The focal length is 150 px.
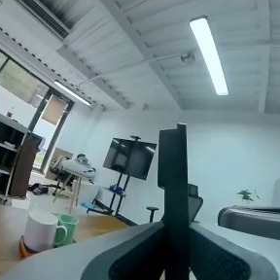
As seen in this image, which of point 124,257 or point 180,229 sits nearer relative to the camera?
point 124,257

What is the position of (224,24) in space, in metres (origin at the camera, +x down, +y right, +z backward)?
(-1.693, 1.091, -1.518)

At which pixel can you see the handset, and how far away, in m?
(174,218), 0.100 m

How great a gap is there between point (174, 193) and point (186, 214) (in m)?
0.018

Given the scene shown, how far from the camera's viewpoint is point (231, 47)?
1738 millimetres

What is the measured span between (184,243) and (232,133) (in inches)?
131.12

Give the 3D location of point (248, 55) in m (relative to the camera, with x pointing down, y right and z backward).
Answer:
(-1.423, 1.651, -1.732)

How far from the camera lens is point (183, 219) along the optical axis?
3.82 inches

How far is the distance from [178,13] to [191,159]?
9.149 feet

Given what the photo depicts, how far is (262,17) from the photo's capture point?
1062 millimetres

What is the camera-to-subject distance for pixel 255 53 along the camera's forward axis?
162.2 cm

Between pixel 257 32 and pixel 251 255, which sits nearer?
pixel 251 255

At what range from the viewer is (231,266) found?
0.165ft

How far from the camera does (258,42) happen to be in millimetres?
1427

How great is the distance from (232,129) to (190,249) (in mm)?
3379

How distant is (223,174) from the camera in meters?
2.587

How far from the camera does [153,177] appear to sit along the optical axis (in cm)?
345.1

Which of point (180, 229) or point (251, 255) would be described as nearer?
point (251, 255)
